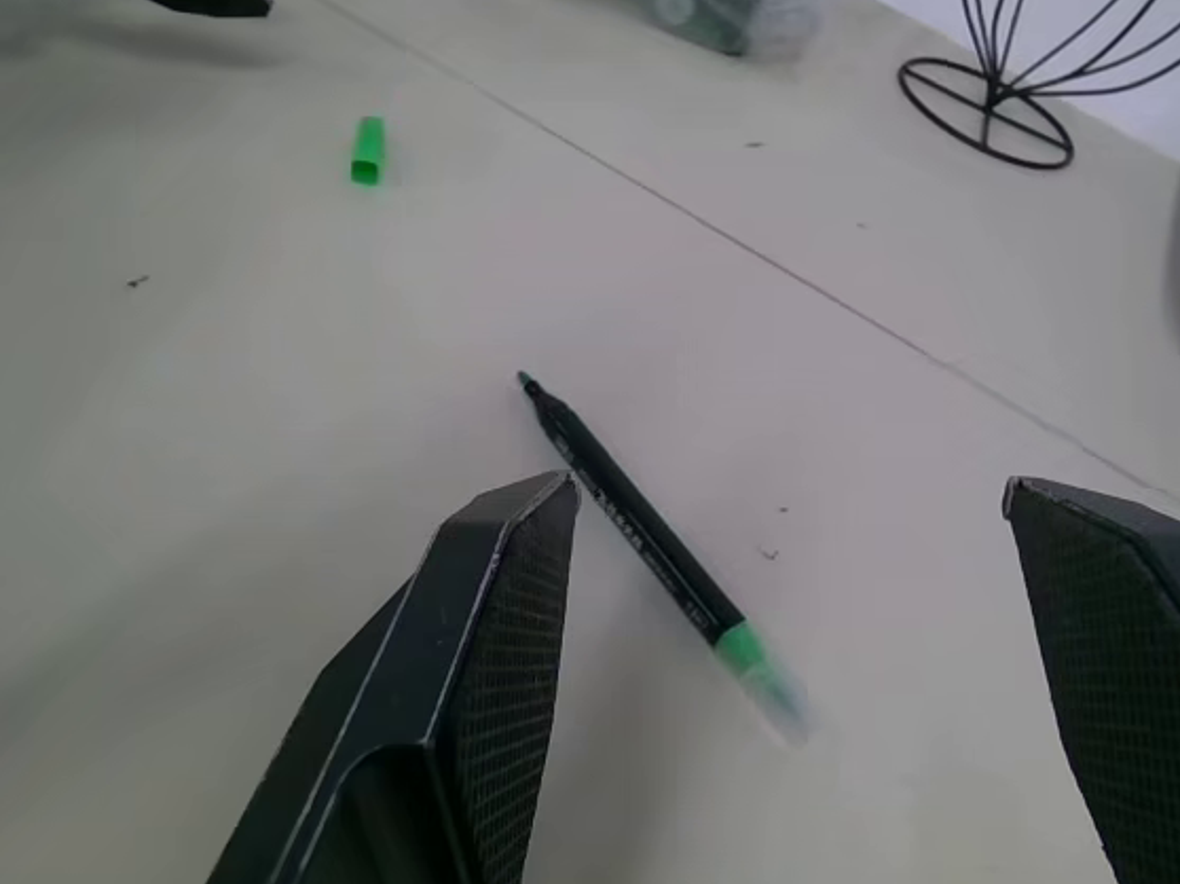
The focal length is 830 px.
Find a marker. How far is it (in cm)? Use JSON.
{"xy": [703, 601], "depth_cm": 20.9}
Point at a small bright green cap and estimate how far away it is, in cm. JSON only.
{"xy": [369, 153], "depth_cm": 28.5}
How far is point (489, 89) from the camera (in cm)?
35.8
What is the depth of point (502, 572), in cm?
7.2
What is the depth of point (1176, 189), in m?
0.542
